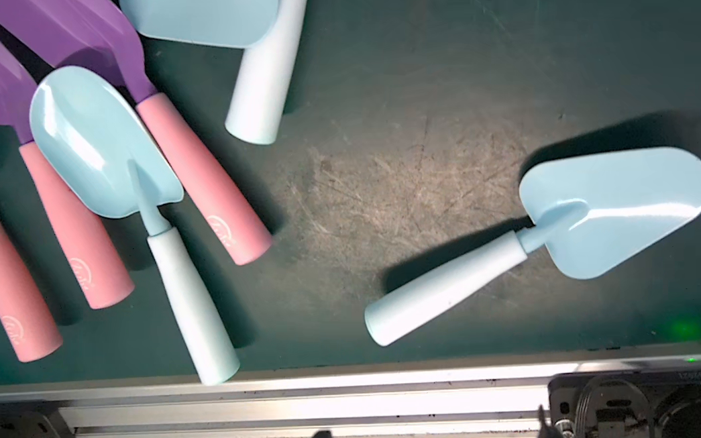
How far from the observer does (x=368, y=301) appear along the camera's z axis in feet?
0.998

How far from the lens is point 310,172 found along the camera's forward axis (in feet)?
0.904

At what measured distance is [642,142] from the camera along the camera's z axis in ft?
0.709

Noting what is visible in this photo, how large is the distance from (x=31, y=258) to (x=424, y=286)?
0.932 ft

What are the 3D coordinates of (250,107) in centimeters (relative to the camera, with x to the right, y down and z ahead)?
(-4.8, -5.2, 23.6)

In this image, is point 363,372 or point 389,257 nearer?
point 389,257

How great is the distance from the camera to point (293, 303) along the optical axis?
1.053 feet

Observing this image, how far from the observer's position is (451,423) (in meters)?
0.331

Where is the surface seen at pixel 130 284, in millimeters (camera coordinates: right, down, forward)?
(-140, 40, 326)

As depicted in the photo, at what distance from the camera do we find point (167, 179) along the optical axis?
0.967ft

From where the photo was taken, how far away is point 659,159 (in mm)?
200

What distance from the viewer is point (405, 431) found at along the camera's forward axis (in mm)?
347

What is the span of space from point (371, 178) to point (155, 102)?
0.403 ft

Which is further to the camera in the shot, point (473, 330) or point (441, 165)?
point (473, 330)

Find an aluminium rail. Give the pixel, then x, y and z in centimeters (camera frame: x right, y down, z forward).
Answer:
[409,386], at (4.5, 11.3, 32.7)

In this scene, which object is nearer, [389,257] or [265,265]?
[389,257]

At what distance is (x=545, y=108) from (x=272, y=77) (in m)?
0.140

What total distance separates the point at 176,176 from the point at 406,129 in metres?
0.140
